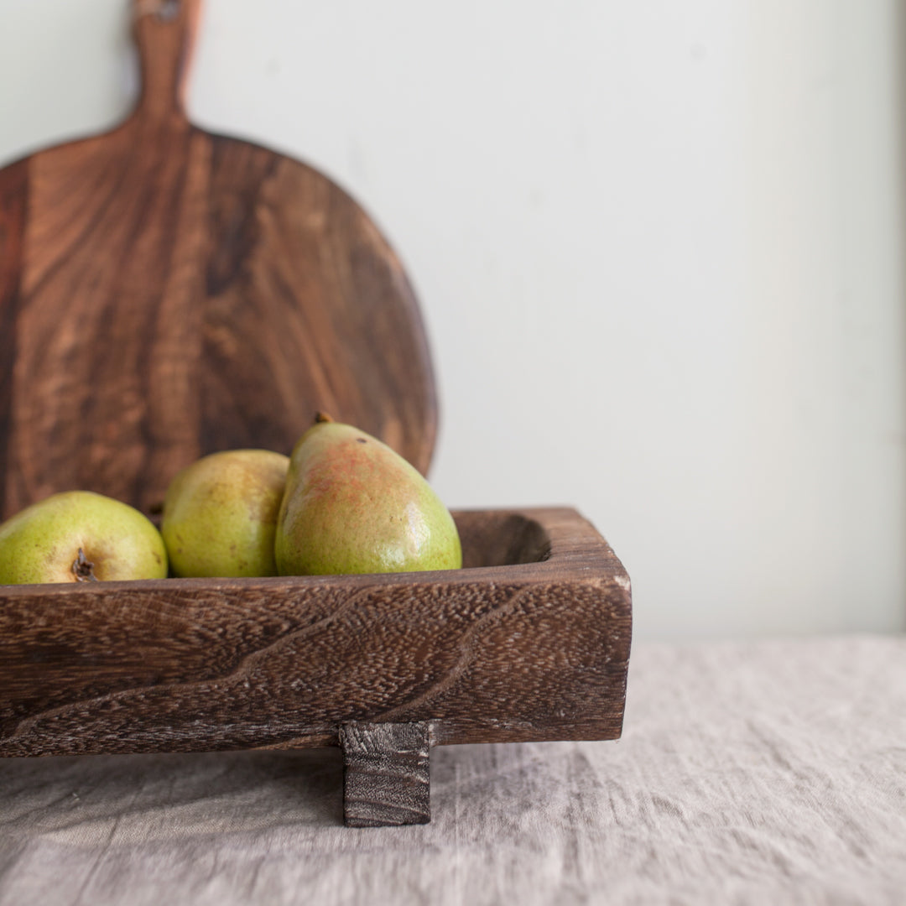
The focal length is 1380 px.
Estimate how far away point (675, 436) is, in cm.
76.3
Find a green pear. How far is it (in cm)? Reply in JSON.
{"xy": [359, 509], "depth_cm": 51.7}
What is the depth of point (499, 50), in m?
0.751
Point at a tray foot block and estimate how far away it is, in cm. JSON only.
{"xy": [386, 773], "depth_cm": 50.0}
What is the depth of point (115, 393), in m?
0.721
